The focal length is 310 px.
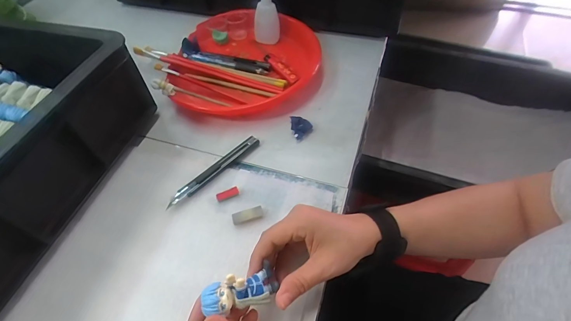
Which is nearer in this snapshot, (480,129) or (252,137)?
(252,137)

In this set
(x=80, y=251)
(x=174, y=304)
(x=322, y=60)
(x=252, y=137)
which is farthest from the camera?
(x=322, y=60)

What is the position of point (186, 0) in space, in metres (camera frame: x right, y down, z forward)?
(-0.191, -0.308, 0.601)

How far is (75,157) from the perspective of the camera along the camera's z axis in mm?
347

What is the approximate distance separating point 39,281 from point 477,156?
0.815 m

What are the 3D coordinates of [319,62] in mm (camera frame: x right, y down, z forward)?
(56, -160, 508)

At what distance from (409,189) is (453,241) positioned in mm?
273

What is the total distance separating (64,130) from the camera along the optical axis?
324 millimetres

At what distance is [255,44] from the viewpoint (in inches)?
21.82

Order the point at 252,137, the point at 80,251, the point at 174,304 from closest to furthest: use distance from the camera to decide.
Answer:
the point at 174,304 → the point at 80,251 → the point at 252,137

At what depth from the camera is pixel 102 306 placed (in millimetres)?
304

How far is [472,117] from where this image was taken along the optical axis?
765mm

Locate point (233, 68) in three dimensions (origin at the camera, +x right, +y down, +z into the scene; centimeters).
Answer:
(-8.4, -14.8, 49.9)

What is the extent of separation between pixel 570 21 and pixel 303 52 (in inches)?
91.91

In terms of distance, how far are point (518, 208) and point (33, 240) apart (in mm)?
496

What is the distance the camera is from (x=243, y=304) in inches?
9.90

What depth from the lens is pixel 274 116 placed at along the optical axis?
444mm

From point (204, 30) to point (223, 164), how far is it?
287 millimetres

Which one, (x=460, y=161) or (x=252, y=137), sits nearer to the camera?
(x=252, y=137)

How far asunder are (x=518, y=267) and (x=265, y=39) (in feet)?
1.580

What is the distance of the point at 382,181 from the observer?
0.582 m

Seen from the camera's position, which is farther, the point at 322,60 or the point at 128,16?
the point at 128,16

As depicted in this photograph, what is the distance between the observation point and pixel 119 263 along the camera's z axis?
0.325 m
